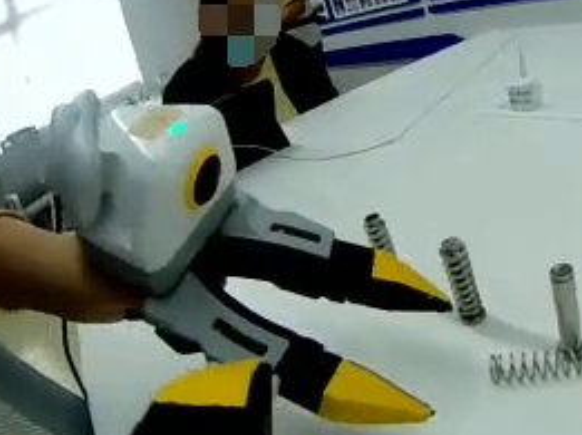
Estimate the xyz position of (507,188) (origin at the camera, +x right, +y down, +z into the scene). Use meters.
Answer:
(0.192, -0.024, 0.386)

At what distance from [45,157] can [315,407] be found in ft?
0.457

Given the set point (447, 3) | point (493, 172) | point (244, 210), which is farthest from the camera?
point (447, 3)

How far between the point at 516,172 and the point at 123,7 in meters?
4.757

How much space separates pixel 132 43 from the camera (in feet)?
14.341

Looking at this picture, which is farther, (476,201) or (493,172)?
(493,172)

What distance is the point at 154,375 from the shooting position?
347mm

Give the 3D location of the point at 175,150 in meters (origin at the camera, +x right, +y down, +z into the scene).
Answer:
(-0.046, -0.024, 0.177)

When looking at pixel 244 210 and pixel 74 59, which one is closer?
pixel 244 210

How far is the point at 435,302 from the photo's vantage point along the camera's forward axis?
0.229 metres

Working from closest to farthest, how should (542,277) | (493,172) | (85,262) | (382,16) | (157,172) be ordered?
(157,172) → (85,262) → (542,277) → (493,172) → (382,16)

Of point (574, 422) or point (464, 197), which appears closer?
point (574, 422)

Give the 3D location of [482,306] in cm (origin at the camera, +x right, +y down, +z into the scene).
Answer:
(11.3, 5.7, 26.5)

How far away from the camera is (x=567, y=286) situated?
0.612 ft

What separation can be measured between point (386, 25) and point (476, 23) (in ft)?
2.908

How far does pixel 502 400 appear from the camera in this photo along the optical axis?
207 mm

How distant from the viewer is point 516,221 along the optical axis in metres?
0.336

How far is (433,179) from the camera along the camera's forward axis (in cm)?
46.5

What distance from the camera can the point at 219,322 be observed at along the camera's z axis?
0.625 ft

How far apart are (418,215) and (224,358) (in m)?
0.279

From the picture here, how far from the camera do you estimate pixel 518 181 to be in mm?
387

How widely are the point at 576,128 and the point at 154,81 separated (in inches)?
177.48

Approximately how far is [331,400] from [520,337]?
132 mm
